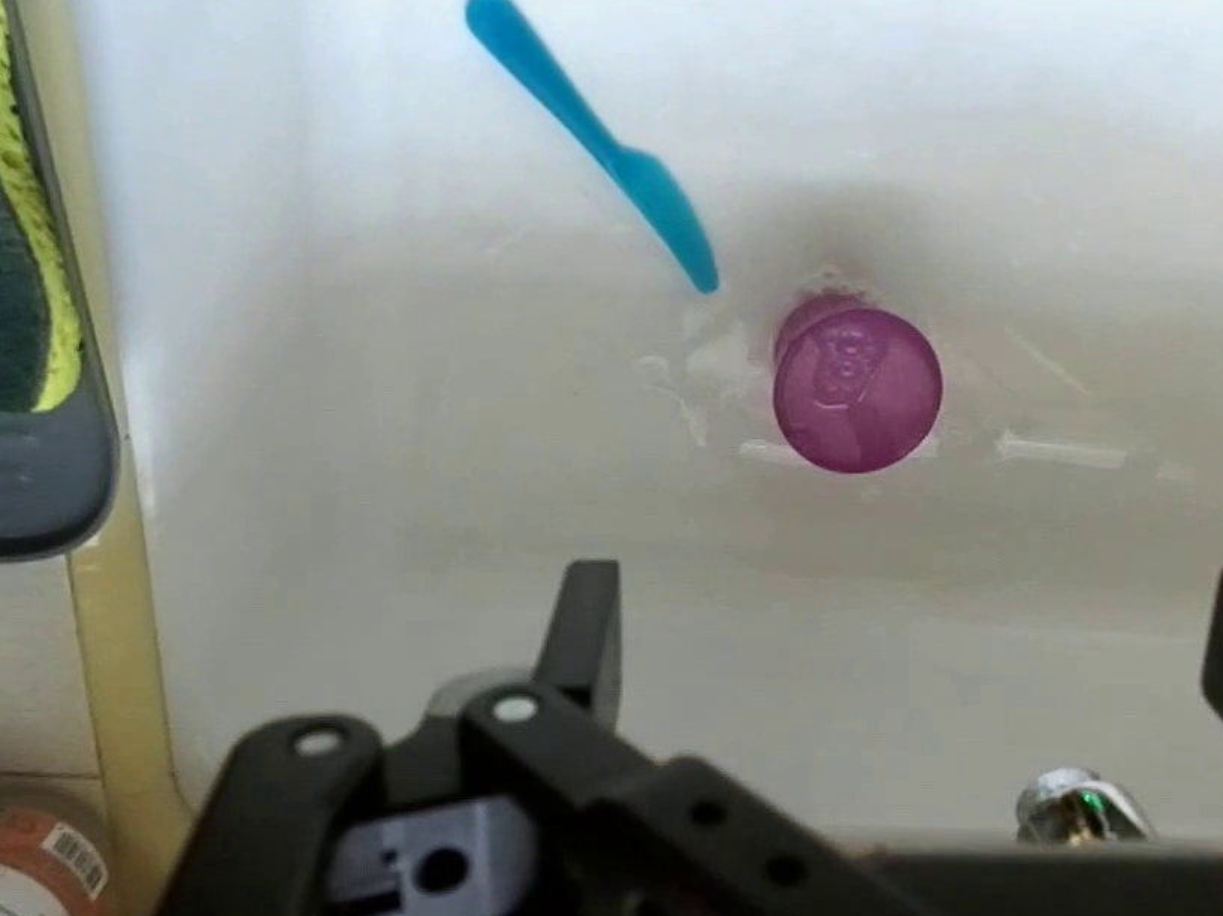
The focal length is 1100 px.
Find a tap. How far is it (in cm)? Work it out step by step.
Position in the image: (1078, 804)
Edge pixels: (1017, 806), (1137, 806)
Size in the image = 1137 - 1017 = 120 px
True size: about 2.5 cm
Depth = focal length * true size / size in the image = 1100 * 2.5 / 120 = 22.9 cm
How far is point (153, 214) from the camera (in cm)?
39.5
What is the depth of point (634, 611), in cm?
61.0
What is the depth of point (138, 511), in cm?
41.5
